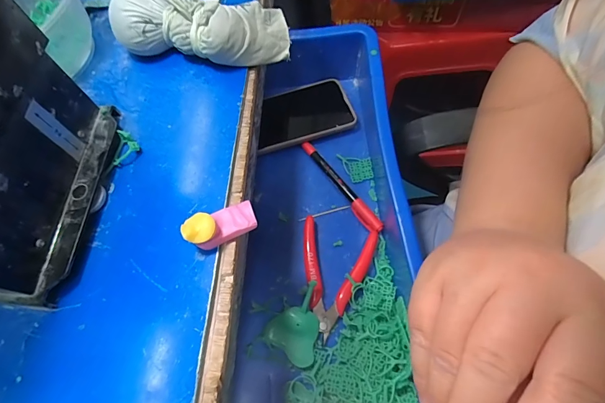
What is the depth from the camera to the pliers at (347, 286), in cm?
35.3
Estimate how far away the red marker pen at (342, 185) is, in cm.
39.3
